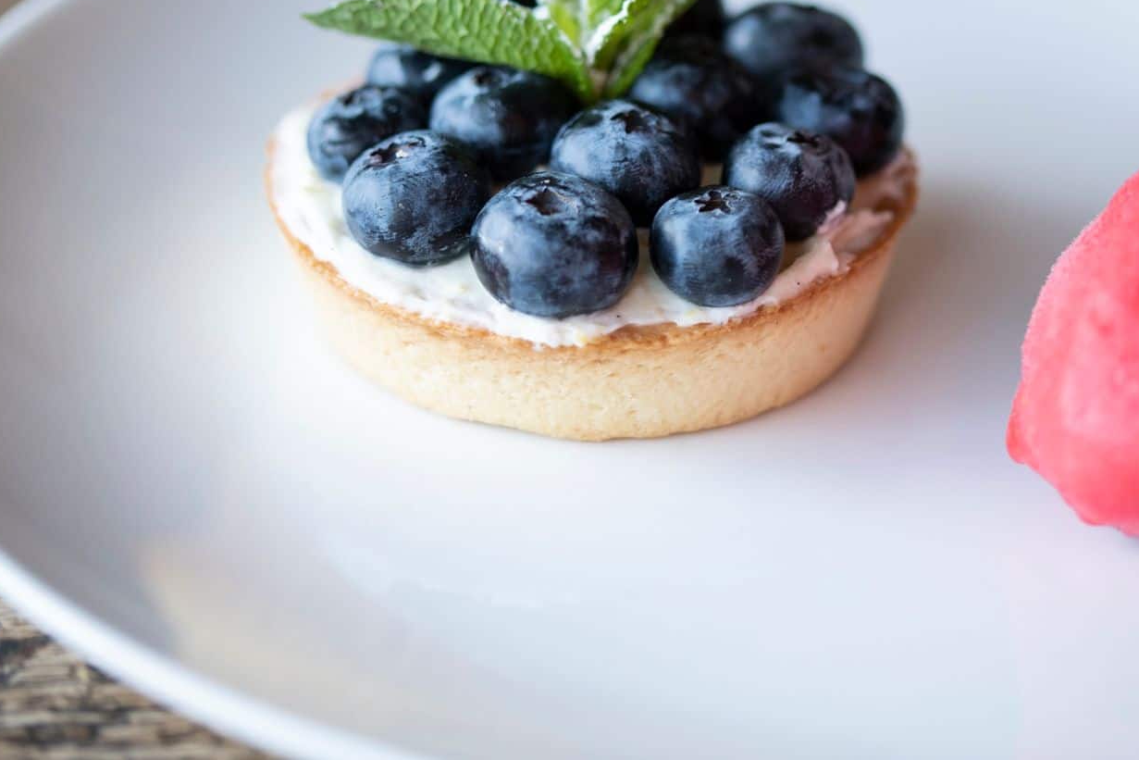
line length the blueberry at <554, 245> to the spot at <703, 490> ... 1.4 in
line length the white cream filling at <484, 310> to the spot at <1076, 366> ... 2.6 in
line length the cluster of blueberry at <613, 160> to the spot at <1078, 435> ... 2.4 in
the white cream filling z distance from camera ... 11.5 in
